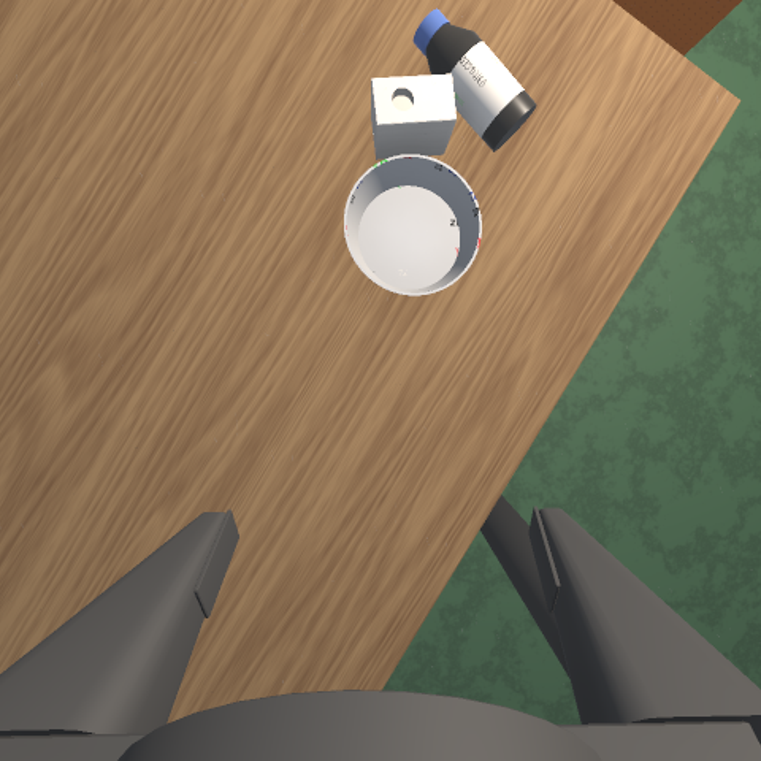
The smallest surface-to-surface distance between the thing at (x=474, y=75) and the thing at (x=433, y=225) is 1.9 in.
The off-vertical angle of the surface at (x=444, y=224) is 90°.
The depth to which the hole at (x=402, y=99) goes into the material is 0.4 in.
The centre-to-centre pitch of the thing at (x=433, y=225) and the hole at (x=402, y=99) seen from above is 3.4 in.
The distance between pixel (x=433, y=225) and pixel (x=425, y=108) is 3.7 in.
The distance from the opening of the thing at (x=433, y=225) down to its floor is 1.6 in.
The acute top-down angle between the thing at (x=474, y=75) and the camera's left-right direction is 45°.
